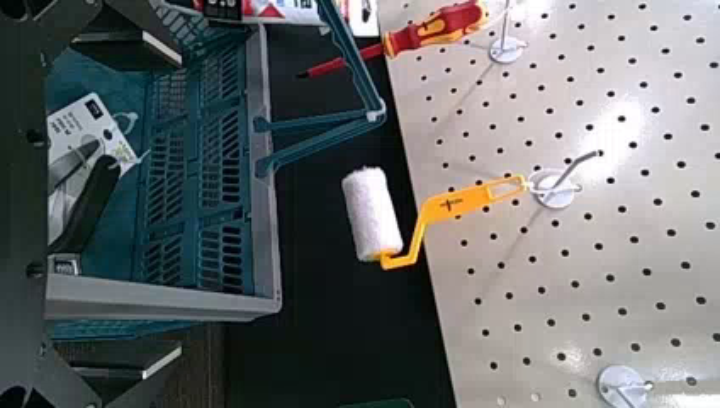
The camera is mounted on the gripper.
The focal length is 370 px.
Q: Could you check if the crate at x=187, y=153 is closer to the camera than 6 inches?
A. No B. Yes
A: A
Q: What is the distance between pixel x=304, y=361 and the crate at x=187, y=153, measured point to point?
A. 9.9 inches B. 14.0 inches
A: A
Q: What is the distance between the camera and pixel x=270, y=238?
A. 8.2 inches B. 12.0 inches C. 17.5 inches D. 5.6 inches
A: B
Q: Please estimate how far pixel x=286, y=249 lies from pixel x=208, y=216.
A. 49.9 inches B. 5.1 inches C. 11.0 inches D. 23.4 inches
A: B
